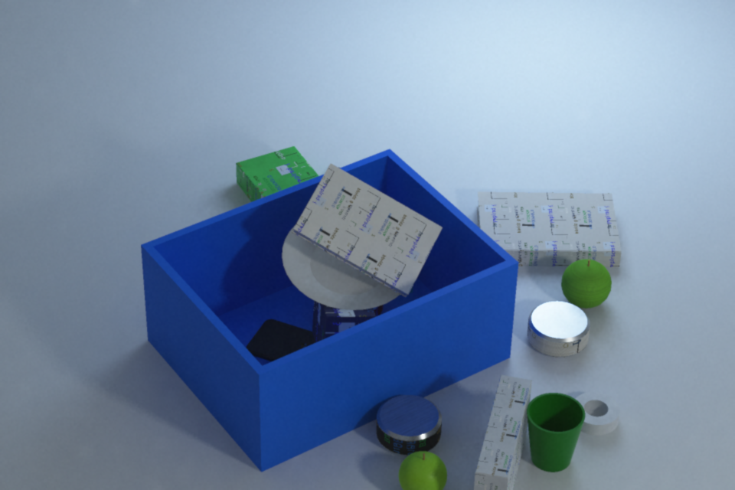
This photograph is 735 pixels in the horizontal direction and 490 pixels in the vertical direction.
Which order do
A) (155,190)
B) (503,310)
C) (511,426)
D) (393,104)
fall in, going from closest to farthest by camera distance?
(511,426), (503,310), (155,190), (393,104)

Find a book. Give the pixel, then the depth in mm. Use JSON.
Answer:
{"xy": [551, 227], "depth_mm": 2796}

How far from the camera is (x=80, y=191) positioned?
9.480 feet

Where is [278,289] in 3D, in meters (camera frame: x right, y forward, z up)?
(-0.127, 2.710, -0.064)

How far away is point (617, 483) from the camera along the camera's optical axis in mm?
2436

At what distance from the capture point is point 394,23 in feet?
10.731

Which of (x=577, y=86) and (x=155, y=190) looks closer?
(x=155, y=190)

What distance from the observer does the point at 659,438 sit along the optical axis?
2.501 m

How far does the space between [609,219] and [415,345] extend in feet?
1.562

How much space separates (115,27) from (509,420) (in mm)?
1203

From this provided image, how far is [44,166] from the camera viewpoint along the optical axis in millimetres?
2936

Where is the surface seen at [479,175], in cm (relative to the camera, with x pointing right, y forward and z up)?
(17.3, 293.8, 10.7)

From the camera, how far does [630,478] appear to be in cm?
244.4

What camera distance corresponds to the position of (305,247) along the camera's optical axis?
2580 millimetres

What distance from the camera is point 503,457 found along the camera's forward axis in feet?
7.668

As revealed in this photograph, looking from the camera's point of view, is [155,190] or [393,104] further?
[393,104]

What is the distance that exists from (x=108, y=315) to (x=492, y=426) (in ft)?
1.995

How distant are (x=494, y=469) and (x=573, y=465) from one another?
0.178 metres
